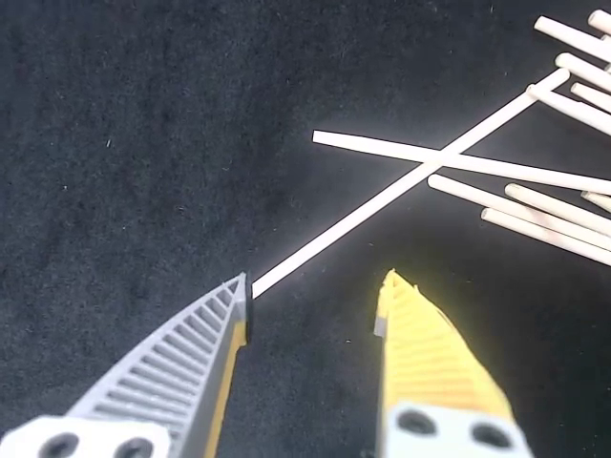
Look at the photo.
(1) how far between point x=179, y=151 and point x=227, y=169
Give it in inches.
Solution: My estimate is 0.9 in.
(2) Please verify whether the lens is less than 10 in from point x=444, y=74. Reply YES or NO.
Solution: YES.
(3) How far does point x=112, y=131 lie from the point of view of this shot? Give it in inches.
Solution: Its depth is about 7.3 in.
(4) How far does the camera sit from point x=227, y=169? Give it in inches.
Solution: Roughly 7.3 in.
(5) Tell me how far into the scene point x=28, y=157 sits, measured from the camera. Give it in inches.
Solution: Roughly 7.3 in from the viewpoint.
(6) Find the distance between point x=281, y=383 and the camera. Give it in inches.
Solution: 7.7 in from the camera.
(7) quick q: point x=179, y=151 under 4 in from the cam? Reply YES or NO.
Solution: NO.
